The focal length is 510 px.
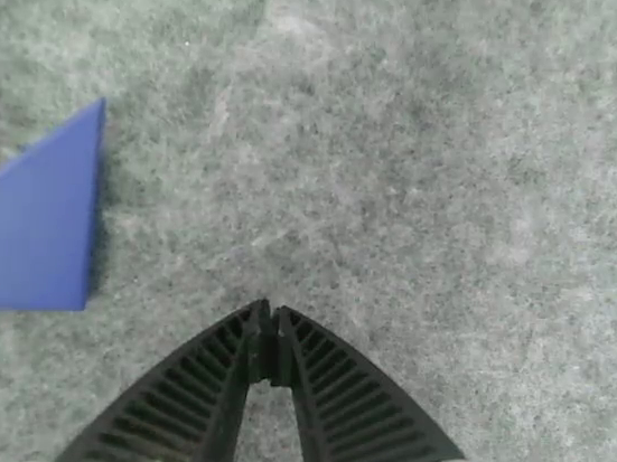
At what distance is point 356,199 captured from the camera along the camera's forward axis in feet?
0.441

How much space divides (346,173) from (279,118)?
0.023 meters

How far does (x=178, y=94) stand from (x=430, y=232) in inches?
2.95

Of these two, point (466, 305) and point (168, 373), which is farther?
point (466, 305)

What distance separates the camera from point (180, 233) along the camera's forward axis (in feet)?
0.408

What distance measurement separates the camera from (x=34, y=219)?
0.107 metres

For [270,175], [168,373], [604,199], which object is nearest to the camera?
[168,373]

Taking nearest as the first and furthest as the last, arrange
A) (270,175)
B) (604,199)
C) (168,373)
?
1. (168,373)
2. (270,175)
3. (604,199)

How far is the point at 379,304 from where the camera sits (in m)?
0.136

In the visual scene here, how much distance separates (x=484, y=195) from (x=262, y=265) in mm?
65

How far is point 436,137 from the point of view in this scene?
0.139 metres

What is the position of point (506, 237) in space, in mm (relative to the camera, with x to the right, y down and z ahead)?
(55, 2, 145)

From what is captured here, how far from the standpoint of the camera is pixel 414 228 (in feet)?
0.454

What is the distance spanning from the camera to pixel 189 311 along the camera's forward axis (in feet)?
0.411

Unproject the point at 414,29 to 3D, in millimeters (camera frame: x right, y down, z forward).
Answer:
(28, -54, 137)

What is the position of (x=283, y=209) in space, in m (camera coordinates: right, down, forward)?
(-0.006, -0.005, 0.130)

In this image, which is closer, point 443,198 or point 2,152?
point 2,152

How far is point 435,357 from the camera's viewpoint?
0.460 ft

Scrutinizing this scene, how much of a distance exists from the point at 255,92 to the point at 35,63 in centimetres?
5.2

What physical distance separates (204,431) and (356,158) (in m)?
0.078

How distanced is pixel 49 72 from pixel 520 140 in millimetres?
123

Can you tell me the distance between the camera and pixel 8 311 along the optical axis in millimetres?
116

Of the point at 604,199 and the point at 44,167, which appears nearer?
the point at 44,167
